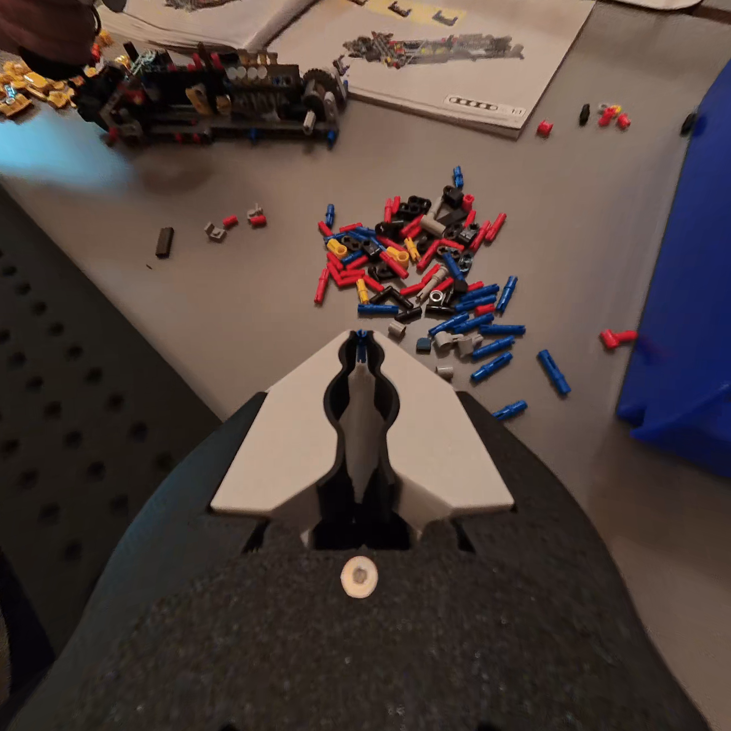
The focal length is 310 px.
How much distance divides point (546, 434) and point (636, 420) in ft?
0.125

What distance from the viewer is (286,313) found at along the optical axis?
188 millimetres

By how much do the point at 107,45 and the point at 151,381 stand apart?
0.433 meters

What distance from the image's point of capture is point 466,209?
203 mm

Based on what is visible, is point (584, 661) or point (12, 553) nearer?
point (584, 661)

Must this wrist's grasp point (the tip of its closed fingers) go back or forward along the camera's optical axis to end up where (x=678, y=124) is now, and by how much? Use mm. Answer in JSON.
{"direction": "forward", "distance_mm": 66}

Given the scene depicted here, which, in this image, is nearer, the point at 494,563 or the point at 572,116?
the point at 494,563

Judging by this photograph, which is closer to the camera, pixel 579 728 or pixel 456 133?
pixel 579 728

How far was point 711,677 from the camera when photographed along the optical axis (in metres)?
0.113

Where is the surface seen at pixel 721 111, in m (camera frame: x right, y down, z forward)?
(0.207, -0.147, 0.178)

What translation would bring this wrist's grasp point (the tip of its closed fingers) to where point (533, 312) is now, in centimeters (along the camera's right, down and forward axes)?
(9.6, -1.5, 2.2)

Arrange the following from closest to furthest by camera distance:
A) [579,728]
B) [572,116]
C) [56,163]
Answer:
[579,728], [572,116], [56,163]

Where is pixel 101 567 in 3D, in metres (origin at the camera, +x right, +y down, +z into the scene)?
(-0.108, 0.083, 0.125)

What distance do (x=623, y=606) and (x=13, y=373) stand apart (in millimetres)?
257

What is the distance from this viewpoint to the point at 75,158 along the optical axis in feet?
0.866

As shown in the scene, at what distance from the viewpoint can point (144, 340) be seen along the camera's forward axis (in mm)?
181

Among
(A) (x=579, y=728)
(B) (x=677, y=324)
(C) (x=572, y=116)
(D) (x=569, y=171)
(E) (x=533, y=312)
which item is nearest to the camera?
(A) (x=579, y=728)

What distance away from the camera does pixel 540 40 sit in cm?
26.6

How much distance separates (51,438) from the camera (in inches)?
5.81

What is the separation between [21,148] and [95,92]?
94 millimetres

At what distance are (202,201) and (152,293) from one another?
0.083 metres

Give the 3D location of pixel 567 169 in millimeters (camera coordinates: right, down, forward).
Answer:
(140, -136, 212)

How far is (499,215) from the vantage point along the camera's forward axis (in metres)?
0.197

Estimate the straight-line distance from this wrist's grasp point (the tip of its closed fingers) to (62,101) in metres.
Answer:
0.402

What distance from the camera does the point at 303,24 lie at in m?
0.307

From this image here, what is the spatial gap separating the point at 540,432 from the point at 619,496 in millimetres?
40

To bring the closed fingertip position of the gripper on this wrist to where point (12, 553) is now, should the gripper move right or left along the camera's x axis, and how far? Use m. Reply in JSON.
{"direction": "left", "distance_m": 0.149}
